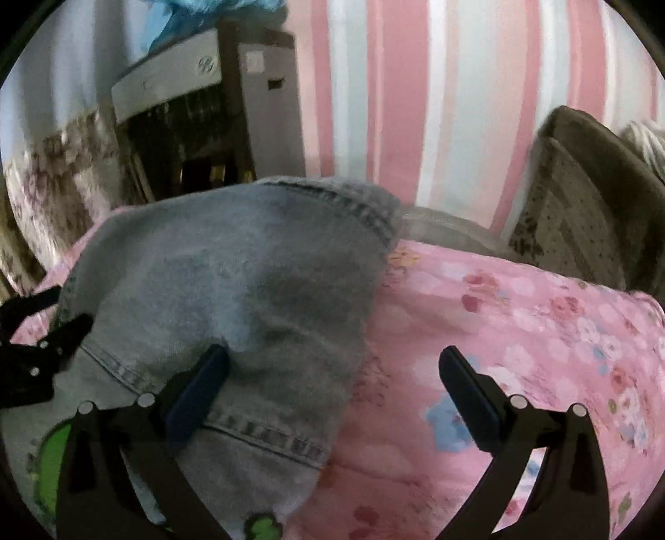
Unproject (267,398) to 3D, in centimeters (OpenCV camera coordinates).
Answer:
(-2.7, 5.0, 9.1)

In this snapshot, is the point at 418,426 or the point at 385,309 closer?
the point at 418,426

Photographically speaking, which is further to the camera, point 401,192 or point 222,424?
point 401,192

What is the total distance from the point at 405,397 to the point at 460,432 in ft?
0.140

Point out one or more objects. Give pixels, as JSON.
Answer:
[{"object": "brown cushion", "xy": [590, 200]}]

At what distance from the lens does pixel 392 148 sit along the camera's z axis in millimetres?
598

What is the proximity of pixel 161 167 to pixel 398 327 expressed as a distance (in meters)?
0.596

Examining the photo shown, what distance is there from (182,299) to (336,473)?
12.4cm

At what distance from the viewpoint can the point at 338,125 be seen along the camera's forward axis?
0.592 m

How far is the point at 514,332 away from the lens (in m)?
0.162

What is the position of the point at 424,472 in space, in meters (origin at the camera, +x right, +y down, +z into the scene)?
(0.050, 0.109, 0.101)

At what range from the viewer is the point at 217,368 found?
0.298 ft

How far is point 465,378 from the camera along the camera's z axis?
0.081 metres

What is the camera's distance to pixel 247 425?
8.0cm

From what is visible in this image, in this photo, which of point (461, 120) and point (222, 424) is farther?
point (461, 120)

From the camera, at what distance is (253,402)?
0.088 m

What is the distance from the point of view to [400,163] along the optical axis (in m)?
0.620

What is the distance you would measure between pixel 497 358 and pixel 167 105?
602 mm
